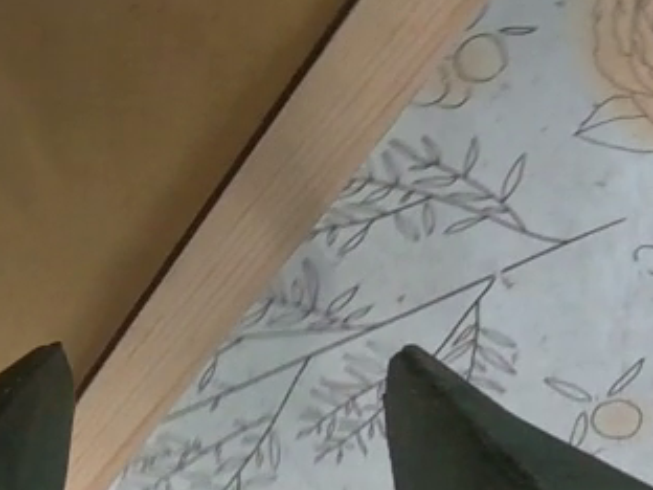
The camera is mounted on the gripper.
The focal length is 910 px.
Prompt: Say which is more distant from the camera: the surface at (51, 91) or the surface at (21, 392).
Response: The surface at (51, 91)

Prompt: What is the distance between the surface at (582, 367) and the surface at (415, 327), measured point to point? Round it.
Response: 3 centimeters

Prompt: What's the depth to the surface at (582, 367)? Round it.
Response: 18 centimeters

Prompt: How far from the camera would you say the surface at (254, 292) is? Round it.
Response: 17 centimeters

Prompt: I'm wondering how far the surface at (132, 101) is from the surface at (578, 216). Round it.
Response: 8 centimeters

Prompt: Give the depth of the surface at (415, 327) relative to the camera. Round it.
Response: 18 centimeters

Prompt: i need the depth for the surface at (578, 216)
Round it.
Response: 17 centimeters

